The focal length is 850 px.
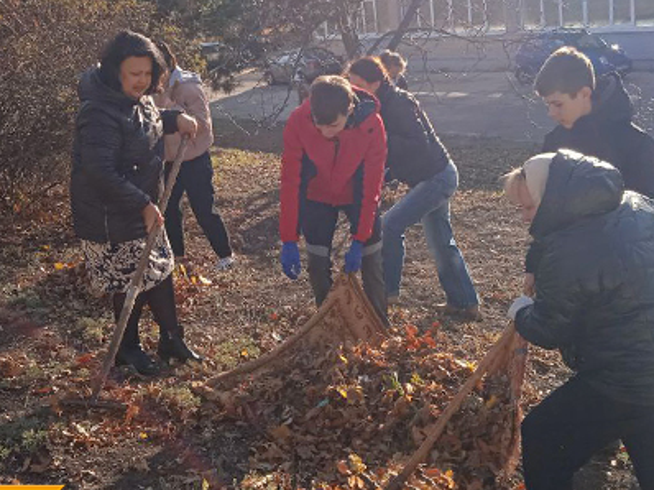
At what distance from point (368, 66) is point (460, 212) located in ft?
13.2

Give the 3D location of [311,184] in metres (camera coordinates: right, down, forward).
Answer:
(-0.09, -0.32, 4.58)

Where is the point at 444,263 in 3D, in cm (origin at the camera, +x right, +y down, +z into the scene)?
(75, 12, 557)

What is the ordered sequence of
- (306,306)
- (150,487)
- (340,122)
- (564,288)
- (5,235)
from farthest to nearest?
(5,235) > (306,306) > (340,122) > (150,487) > (564,288)

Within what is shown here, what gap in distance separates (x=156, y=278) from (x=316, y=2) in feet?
21.7

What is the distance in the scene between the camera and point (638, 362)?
8.64 feet

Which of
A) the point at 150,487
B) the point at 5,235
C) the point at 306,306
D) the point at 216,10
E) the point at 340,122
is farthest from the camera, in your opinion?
the point at 216,10

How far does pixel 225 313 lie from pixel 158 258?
1403 mm

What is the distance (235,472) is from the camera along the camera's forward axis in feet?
12.0

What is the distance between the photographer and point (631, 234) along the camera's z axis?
262cm

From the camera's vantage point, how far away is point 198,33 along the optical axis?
40.5 ft

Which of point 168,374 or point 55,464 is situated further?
point 168,374

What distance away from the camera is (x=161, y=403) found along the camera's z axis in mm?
4085

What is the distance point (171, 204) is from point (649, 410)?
4005 millimetres

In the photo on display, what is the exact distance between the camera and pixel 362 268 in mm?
4815

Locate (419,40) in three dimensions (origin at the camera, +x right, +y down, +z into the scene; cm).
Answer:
(118, -262, 1088)

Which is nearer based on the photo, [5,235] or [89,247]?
[89,247]

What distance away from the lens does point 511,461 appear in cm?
372

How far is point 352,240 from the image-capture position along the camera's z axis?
4.72 meters

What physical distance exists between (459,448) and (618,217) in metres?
1.48

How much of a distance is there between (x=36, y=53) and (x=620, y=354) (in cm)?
570

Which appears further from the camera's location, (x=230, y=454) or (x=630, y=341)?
(x=230, y=454)

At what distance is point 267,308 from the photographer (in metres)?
5.80
